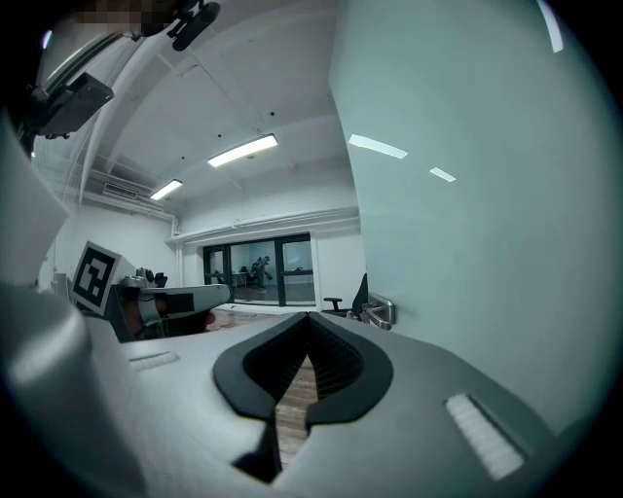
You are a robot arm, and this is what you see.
**Question:** Less than 2.8 ft from the camera: is that where pixel column 296, row 121 is?
1) No
2) Yes
**Answer:** 1) No

**Question:** In this picture, how far from the camera is pixel column 317, row 216?
1) 3.6 ft
2) 2.2 ft
3) 9.2 ft
4) 5.7 ft
**Answer:** 3) 9.2 ft

**Question:** Which is closer to the camera if you compare pixel column 203, row 201 and pixel column 235, row 138?
1) pixel column 235, row 138
2) pixel column 203, row 201
**Answer:** 1) pixel column 235, row 138

